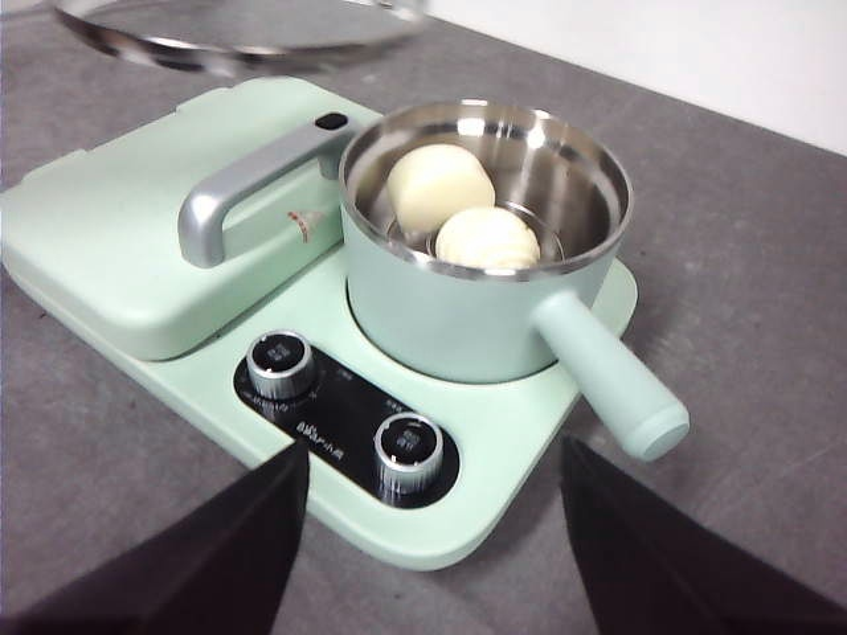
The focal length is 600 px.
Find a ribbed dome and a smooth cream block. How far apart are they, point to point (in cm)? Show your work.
Ribbed dome: pixel (489, 238), depth ≈ 31.1 cm
Smooth cream block: pixel (437, 185), depth ≈ 34.5 cm
Offset in the image plane ≈ 4.4 cm
Depth offset = 34.5 − 31.1 = 3.4 cm
Total distance = √(offset in the image plane² + depth offset²) = √(4.4² + 3.4²) = 5.6 cm
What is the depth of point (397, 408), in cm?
31.2
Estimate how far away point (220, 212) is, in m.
0.32
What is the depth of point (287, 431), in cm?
29.8
